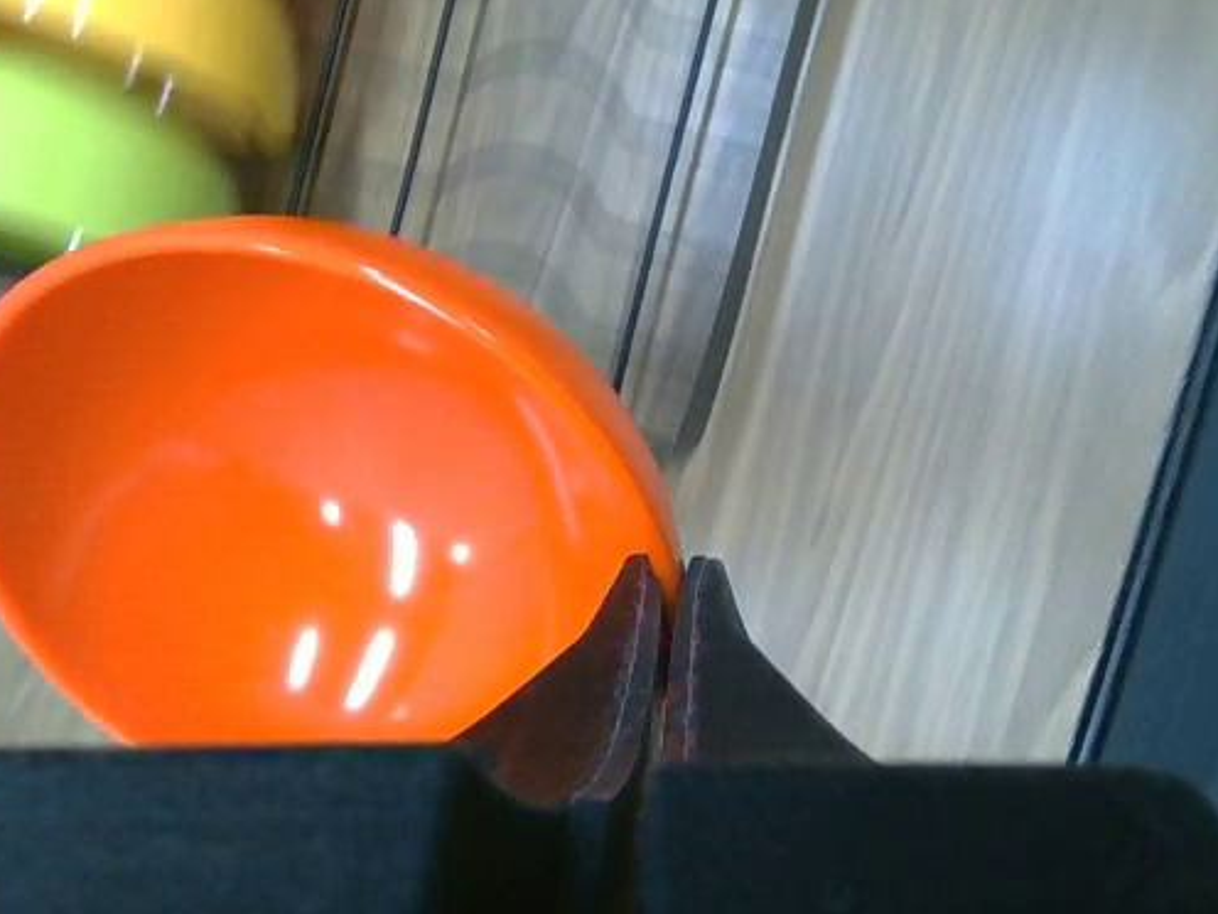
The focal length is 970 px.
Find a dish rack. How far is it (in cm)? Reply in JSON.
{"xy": [715, 153], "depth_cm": 34.8}
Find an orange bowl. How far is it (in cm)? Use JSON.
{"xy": [288, 485], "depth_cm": 17.3}
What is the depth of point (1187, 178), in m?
0.338
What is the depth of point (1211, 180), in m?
0.337
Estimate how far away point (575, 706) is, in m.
0.089
